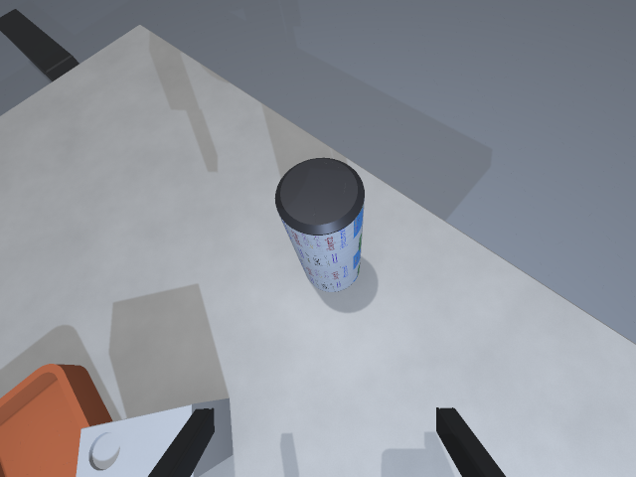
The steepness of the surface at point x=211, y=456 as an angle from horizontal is 90 deg.
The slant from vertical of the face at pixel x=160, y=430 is 90 deg.
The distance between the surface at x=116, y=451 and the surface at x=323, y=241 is 18.6 centimetres.
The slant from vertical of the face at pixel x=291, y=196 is 90 deg.
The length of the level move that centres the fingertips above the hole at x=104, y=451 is 14.6 centimetres.
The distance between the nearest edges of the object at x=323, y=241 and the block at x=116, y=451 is 11.8 centimetres.
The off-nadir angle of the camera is 25 deg.
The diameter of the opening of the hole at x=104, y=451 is 2.0 centimetres.
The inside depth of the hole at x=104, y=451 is 0.3 centimetres.
